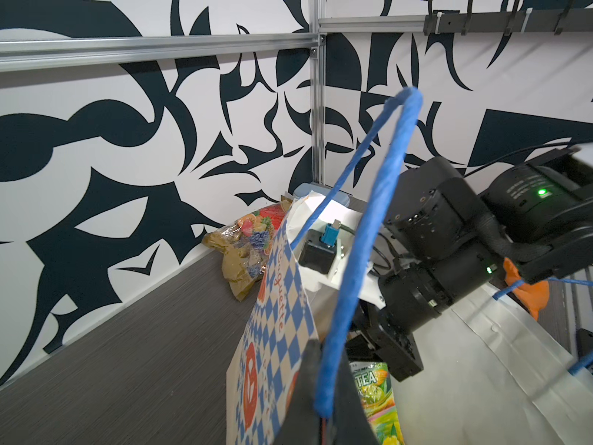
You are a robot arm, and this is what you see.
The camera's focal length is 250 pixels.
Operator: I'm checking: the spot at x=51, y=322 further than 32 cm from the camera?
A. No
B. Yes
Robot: B
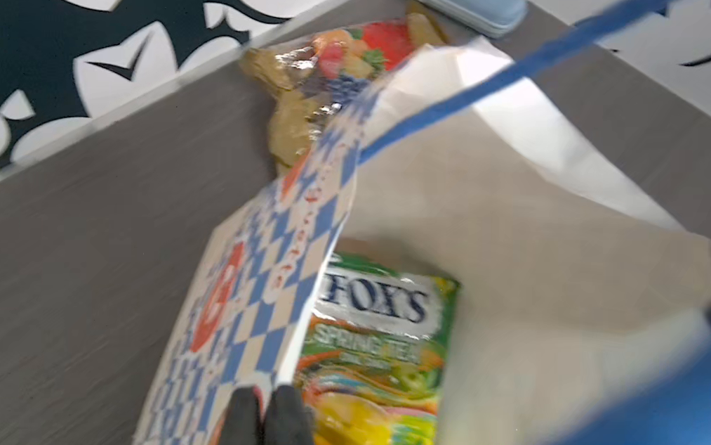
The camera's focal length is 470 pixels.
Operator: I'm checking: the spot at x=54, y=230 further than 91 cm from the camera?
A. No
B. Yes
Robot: A
